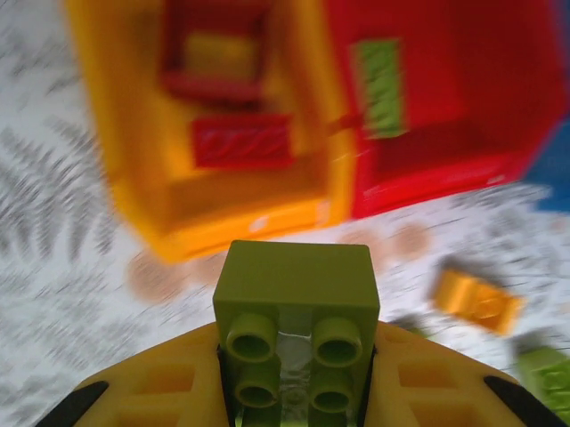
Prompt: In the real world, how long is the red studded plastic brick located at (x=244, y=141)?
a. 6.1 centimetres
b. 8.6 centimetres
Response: a. 6.1 centimetres

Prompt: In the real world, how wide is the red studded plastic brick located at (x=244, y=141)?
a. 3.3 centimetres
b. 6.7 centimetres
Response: a. 3.3 centimetres

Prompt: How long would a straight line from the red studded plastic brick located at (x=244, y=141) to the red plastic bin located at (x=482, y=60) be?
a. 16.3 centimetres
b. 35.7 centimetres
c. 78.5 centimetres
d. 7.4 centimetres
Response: a. 16.3 centimetres

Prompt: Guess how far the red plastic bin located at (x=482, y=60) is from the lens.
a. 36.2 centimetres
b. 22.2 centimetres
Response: b. 22.2 centimetres

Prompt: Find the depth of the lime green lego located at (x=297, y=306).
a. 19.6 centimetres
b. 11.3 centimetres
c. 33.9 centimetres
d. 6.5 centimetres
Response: d. 6.5 centimetres

